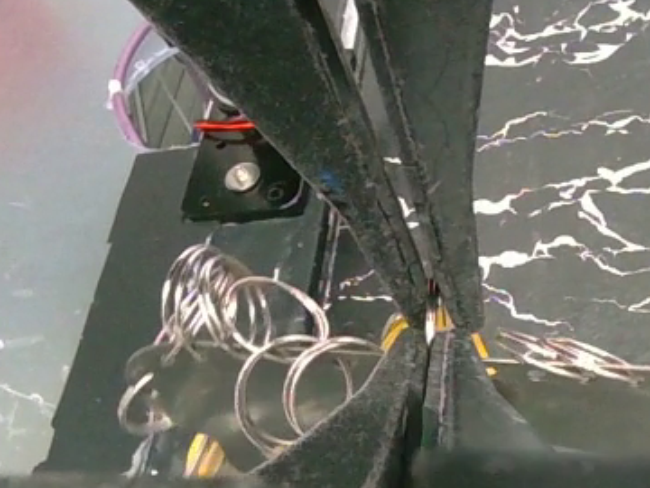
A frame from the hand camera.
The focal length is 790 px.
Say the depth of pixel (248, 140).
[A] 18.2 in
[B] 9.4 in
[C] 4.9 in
[A]
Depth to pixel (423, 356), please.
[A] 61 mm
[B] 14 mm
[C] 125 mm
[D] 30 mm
[C]
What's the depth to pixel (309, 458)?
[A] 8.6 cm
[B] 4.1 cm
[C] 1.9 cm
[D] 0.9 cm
[A]
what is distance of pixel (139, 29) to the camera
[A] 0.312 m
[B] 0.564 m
[B]
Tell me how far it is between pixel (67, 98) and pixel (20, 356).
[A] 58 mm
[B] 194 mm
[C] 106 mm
[B]
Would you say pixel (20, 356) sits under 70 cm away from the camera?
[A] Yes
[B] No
[A]
